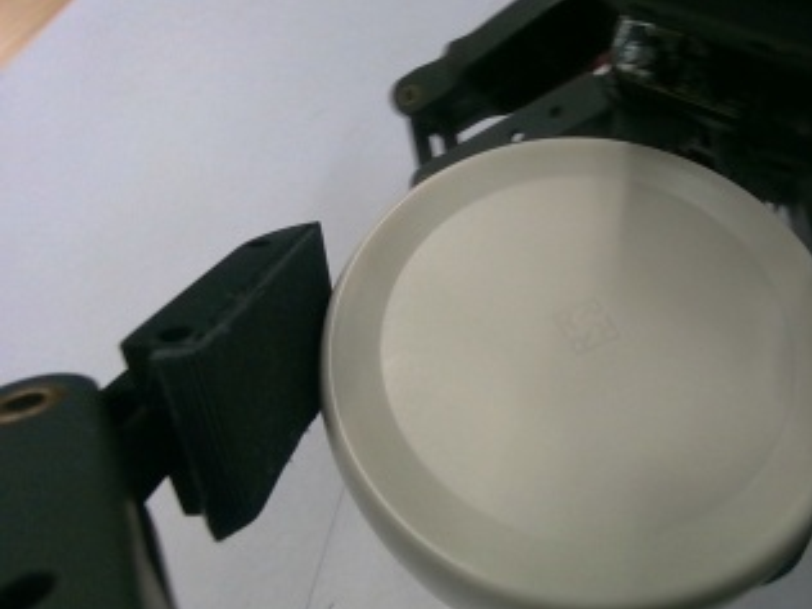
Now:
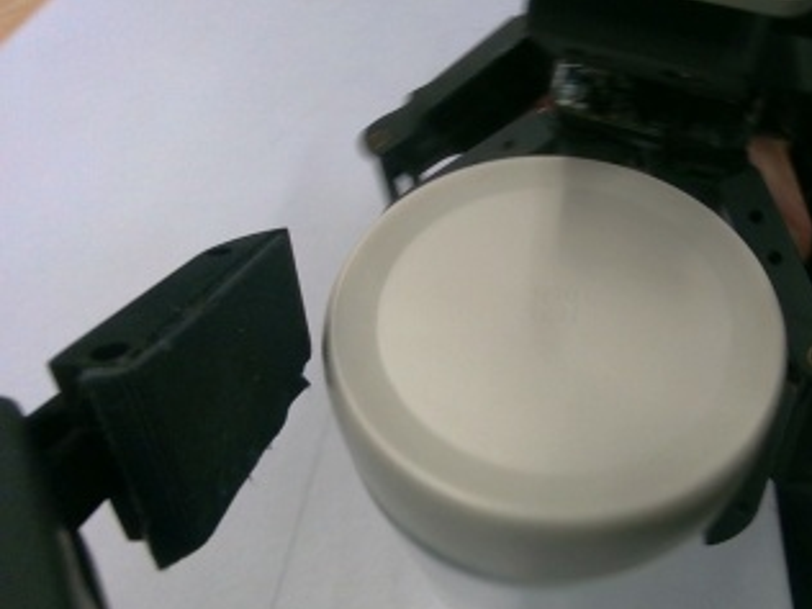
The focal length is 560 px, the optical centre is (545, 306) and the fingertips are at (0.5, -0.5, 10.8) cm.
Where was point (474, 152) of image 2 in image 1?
[517, 116]
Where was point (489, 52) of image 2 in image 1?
[541, 1]
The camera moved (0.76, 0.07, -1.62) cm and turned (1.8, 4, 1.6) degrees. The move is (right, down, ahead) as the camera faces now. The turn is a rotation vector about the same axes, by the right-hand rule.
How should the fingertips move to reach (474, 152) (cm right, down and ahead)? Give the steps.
In image 1: (517, 116)
Lens distortion: small
Corrected for the turn = (517, 116) rotated by (-1.8, -4, -1.6) degrees = (473, 136)
Disparity in y = 136 − 152 = -16 px
Pixels from centre = 136 − 306 = -170 px
Depth = (focal length × move down − pixels from centre × move ahead) ÷ disparity = (560 × 0.07 − (-170) × (-1.62)) ÷ (-16) = (39.2 − 275.4) ÷ (-16) = -236.2 ÷ (-16) = 14.8 cm
Right of the camera = (x − centre x) × depth ÷ focal length = (474 − 545) × 14.8 ÷ 560 = -1.9 cm
Down from the camera = (y − centre y) × depth ÷ focal length = (152 − 306) × 14.8 ÷ 560 = -4.1 cm
Offset = (right, down, depth) − fingertips = (-1.9, -4.1, 14.8) − (0.5, -0.5, 10.8) = (-2.4, -3.6, 4.0) cm
Between the fingers? no
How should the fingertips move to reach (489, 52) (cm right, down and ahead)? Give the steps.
In image 1: (541, 1)
Lens distortion: small
Corrected for the turn = (541, 1) rotated by (-1.8, -4, -1.6) degrees = (494, 23)
Disparity in y = 23 − 52 = -29 px
Pixels from centre = 23 − 306 = -283 px
Depth = (focal length × move down − pixels from centre × move ahead) ÷ disparity = (560 × 0.07 − (-283) × (-1.62)) ÷ (-29) = (39.2 − 458.46) ÷ (-29) = -419.26 ÷ (-29) = 14.5 cm
Right of the camera = (x − centre x) × depth ÷ focal length = (489 − 545) × 14.5 ÷ 560 = -1.4 cm
Down from the camera = (y − centre y) × depth ÷ focal length = (52 − 306) × 14.5 ÷ 560 = -6.6 cm
Offset = (right, down, depth) − fingertips = (-1.4, -6.6, 14.5) − (0.5, -0.5, 10.8) = (-1.9, -6.1, 3.7) cm
Between the fingers? no
